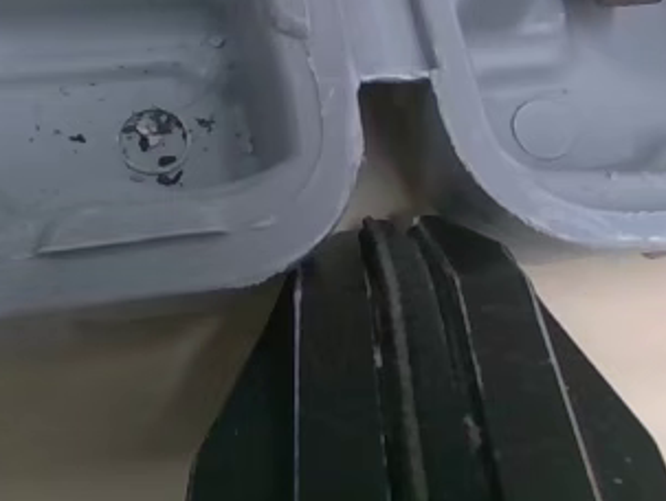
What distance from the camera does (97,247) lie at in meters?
0.076

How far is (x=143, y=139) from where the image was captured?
0.094 metres

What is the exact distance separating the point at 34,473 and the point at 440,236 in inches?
1.83

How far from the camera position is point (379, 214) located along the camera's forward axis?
102mm

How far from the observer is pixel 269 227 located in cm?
7.9

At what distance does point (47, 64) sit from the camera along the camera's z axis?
0.305ft

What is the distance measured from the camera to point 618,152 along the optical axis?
10.4cm

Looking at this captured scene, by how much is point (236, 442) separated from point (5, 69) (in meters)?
0.050

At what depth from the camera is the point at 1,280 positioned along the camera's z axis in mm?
75

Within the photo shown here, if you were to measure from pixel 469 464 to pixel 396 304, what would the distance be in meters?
0.018

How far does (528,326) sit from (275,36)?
0.125 ft

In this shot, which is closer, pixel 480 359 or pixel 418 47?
pixel 480 359

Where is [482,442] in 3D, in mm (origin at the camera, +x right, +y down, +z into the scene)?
(11, 14, 64)

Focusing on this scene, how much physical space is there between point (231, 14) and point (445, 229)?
1.34 inches

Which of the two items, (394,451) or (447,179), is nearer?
(394,451)

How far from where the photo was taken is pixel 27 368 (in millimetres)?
89

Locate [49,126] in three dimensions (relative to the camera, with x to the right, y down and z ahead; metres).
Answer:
(-0.030, -0.013, 0.092)

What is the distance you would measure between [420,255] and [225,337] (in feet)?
0.078

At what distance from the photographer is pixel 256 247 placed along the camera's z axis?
0.078 metres

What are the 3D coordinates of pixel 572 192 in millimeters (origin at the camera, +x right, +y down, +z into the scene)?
(25, -6, 91)

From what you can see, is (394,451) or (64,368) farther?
(64,368)
